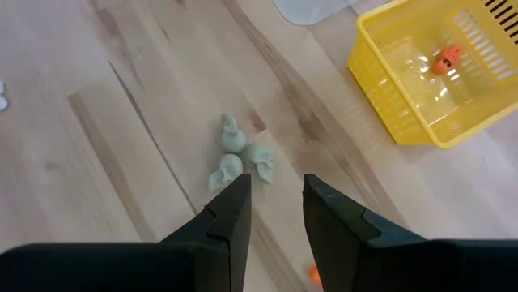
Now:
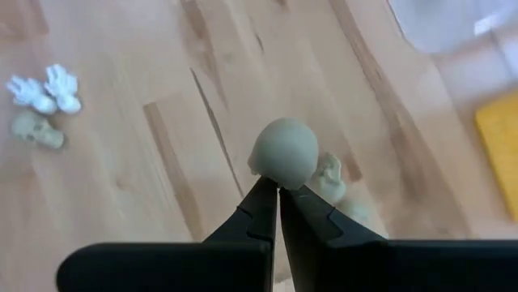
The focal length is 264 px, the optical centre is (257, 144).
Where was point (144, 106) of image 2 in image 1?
[68, 96]
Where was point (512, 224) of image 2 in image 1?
[394, 144]
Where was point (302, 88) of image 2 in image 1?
[205, 63]
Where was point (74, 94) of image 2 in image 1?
[1, 95]
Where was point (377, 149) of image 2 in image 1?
[275, 102]
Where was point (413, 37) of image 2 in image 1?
[289, 14]
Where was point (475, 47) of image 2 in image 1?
[339, 16]
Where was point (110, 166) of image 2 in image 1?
[40, 152]
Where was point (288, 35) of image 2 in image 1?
[188, 25]
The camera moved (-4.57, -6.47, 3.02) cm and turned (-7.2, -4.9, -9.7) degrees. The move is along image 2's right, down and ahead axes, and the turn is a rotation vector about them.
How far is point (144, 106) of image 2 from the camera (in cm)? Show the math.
Same point in image 1: (68, 96)
Lens distortion: small
Without the rotation = (68, 96) rotated by (7.2, 4.9, 9.7) degrees = (107, 35)
Disparity in y = 35 − 106 = -71 px
Pixels from centre = 35 − 144 = -109 px
Depth = (focal length × move down − pixels from centre × move ahead) ÷ disparity = (264 × (-6.47) − (-109) × 3.02) ÷ (-71) = (-1708.08 − (-329.18)) ÷ (-71) = -1378.9 ÷ (-71) = 19.4 cm
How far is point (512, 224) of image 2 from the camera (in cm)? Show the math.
Same point in image 1: (394, 144)
Lens distortion: small
Without the rotation = (394, 144) rotated by (7.2, 4.9, 9.7) degrees = (425, 136)
Disparity in y = 136 − 224 = -88 px
Pixels from centre = 136 − 144 = -8 px
Depth = (focal length × move down − pixels from centre × move ahead) ÷ disparity = (264 × (-6.47) − (-8) × 3.02) ÷ (-88) = (-1708.08 − (-24.16)) ÷ (-88) = -1683.92 ÷ (-88) = 19.1 cm
